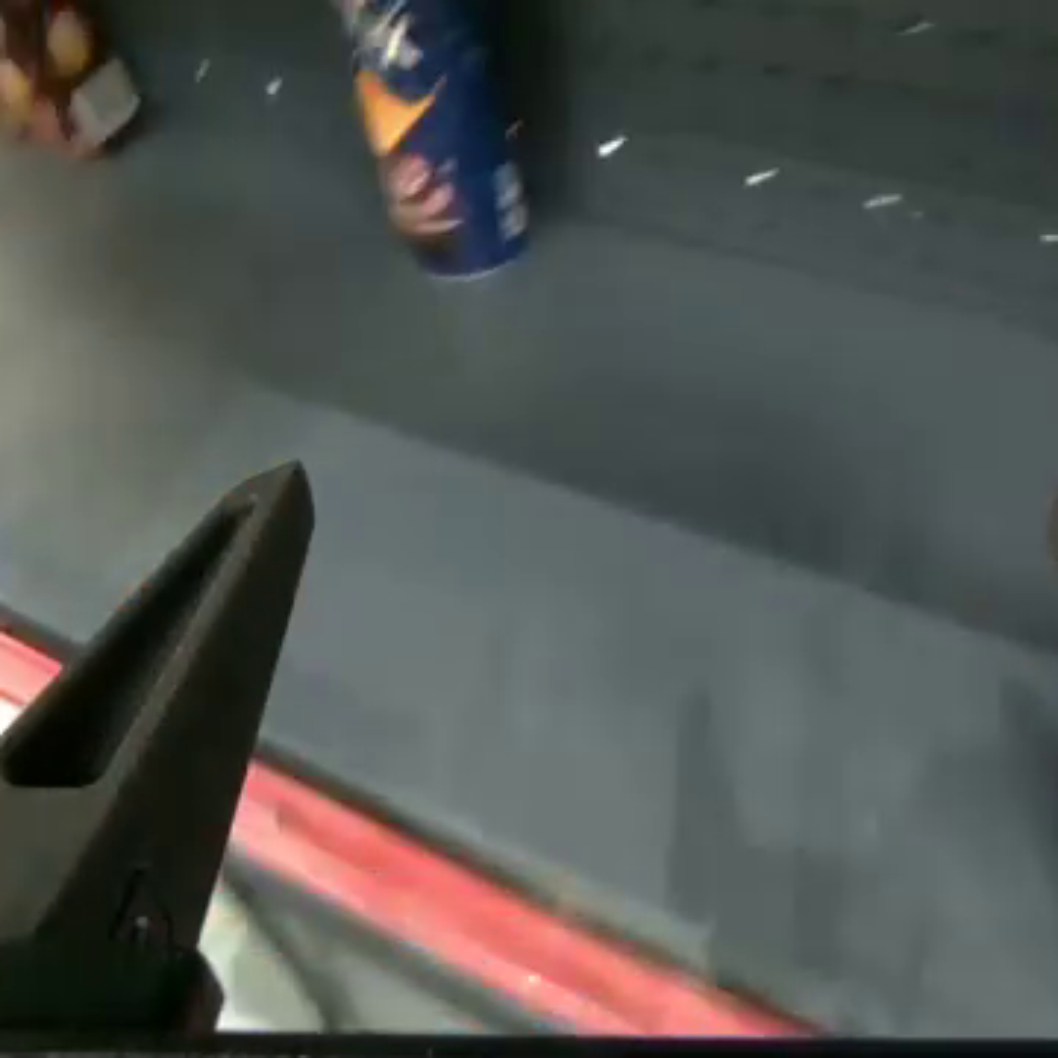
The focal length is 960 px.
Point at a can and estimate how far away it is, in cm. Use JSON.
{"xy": [424, 77], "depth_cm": 37.9}
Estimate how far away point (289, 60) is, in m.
0.48
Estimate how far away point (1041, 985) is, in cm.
27.8
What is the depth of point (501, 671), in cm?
35.4
